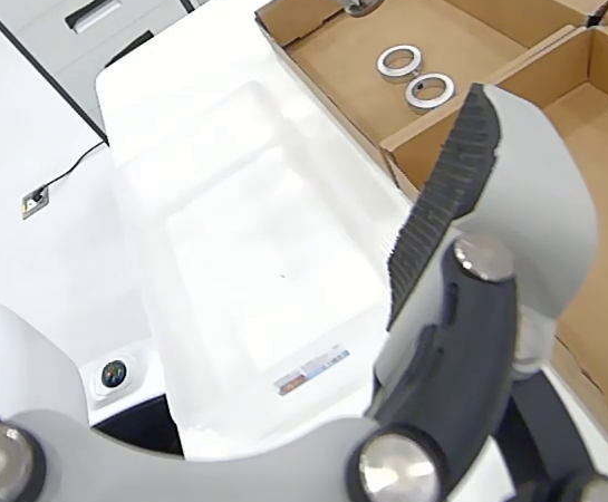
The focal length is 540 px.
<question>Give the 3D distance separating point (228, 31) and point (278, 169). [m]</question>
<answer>~0.316 meters</answer>
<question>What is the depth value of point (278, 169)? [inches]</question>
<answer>~24.4 inches</answer>
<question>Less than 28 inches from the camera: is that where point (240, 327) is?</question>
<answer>yes</answer>
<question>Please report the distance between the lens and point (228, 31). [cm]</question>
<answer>~79.6 centimeters</answer>
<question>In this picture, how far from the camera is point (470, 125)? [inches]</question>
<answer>~4.0 inches</answer>
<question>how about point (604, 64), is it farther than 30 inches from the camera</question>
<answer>no</answer>
